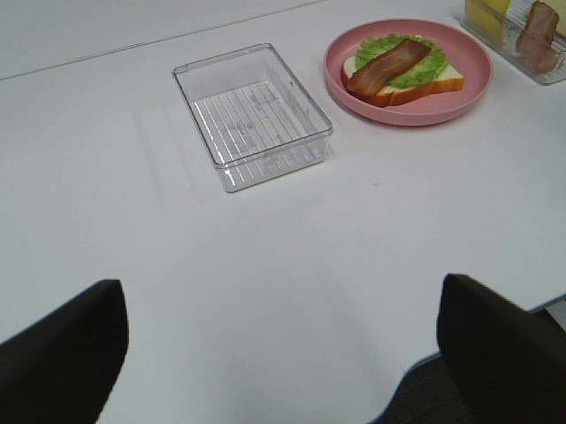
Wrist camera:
The sandwich @ (x=395, y=70): how wide? Roughly is fine.
The sandwich @ (x=395, y=70) measures 13 cm across.
